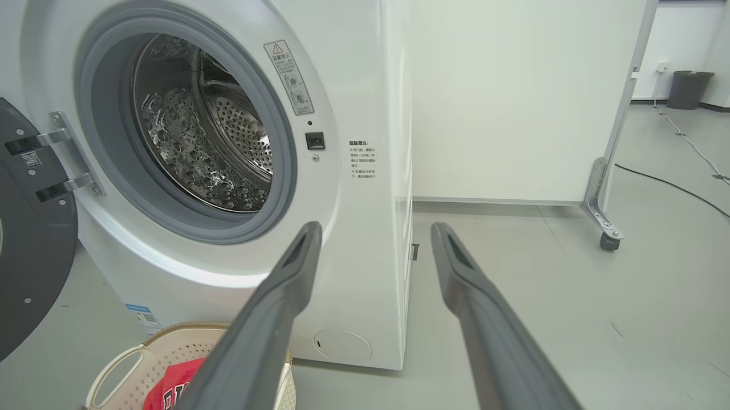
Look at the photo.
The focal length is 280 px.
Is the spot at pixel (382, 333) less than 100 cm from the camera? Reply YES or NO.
YES
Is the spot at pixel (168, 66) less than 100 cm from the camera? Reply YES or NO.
YES
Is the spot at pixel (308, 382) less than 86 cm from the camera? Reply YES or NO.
YES
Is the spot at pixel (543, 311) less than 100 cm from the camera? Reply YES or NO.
YES
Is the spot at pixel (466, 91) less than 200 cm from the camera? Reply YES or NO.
YES
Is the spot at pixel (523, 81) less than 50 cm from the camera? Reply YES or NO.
NO
